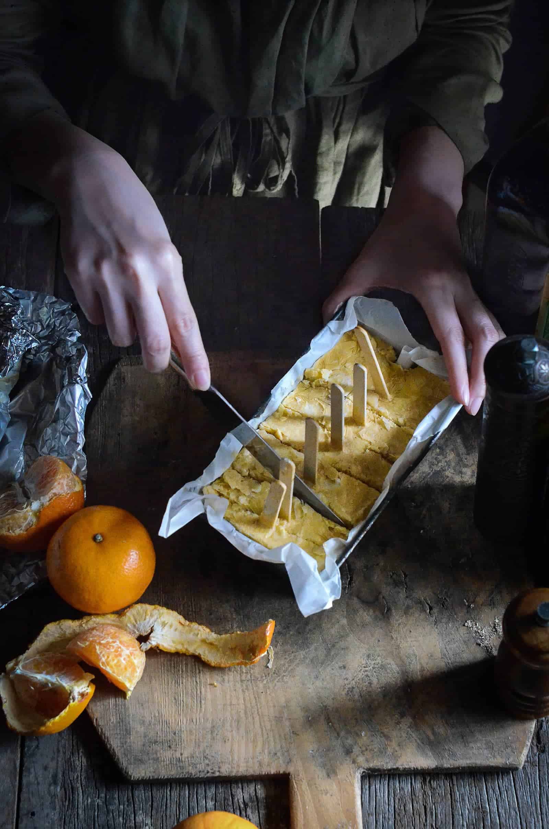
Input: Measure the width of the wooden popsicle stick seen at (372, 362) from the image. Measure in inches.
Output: 0.3 inches
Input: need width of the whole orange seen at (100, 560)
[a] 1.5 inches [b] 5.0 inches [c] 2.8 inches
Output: c
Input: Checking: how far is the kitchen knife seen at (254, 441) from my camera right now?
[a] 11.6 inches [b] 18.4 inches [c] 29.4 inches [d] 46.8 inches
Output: c
